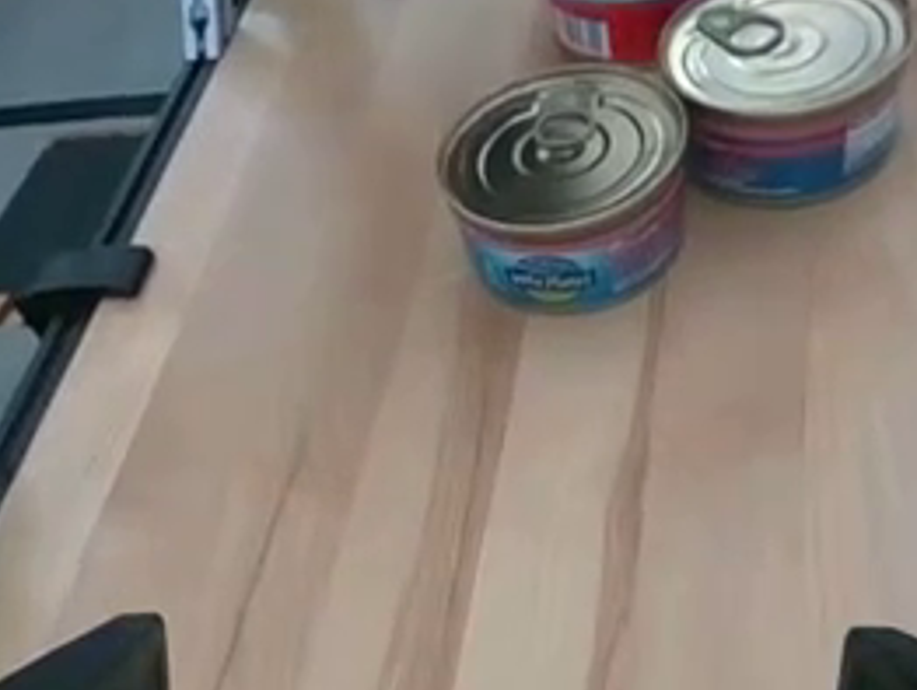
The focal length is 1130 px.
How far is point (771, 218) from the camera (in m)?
0.40
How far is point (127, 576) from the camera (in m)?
0.38
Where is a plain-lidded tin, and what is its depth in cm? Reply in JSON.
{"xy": [565, 152], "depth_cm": 38.6}
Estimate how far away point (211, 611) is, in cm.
35.9
